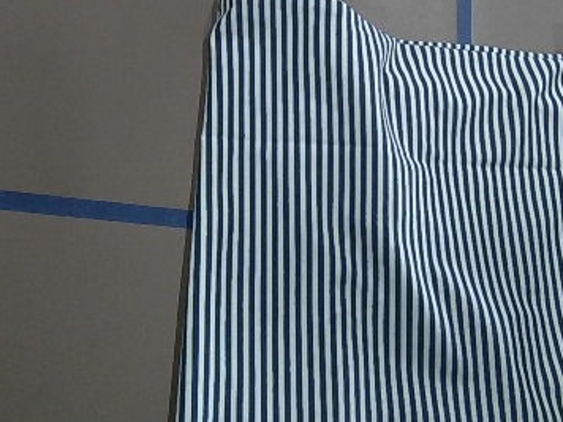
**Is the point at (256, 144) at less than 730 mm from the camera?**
yes

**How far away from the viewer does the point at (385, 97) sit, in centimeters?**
42.5 cm

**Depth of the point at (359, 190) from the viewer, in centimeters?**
40.9 cm

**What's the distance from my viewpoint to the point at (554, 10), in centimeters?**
46.6 cm

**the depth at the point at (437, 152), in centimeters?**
42.9 cm

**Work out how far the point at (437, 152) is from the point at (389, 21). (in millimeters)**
87 mm

